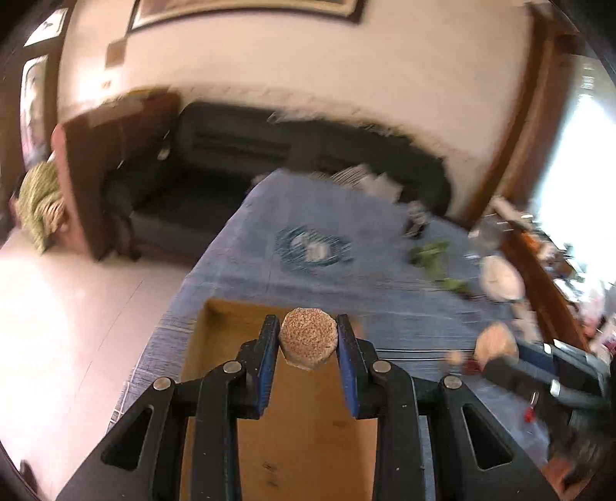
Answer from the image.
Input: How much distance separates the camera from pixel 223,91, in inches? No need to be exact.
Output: Its depth is about 50 in.
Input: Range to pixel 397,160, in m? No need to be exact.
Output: Pixel 397,160 sits about 1.25 m away.
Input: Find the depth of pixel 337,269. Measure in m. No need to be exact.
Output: Close to 0.43 m.
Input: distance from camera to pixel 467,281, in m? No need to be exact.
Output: 0.51 m from the camera.
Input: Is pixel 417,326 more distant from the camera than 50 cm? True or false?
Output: false
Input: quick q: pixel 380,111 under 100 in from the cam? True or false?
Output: true
